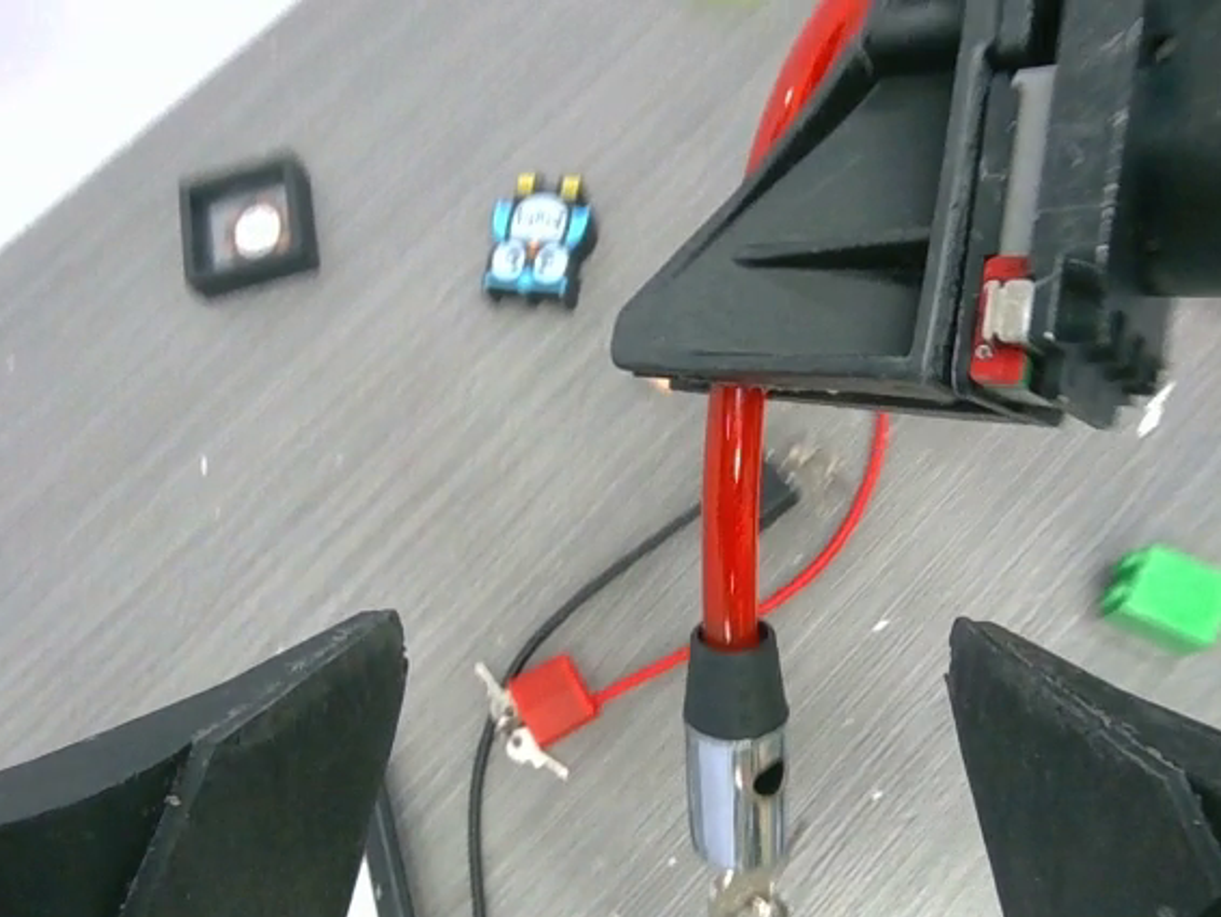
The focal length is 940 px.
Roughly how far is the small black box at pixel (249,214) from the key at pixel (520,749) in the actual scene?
About 34.1 cm

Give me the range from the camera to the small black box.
About 52.5 cm

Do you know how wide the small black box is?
About 7.5 cm

